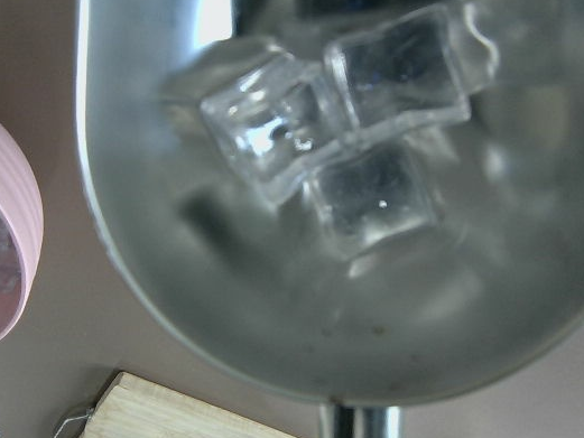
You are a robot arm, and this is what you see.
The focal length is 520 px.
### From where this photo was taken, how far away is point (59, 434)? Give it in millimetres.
About 543 millimeters from the camera.

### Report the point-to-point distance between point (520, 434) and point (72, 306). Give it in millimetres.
The distance is about 451 millimeters.

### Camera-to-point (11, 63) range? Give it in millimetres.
Approximately 324 millimeters.

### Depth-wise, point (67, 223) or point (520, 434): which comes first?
The nearer one is point (67, 223).

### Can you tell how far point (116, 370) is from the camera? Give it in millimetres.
The depth is 488 millimeters.

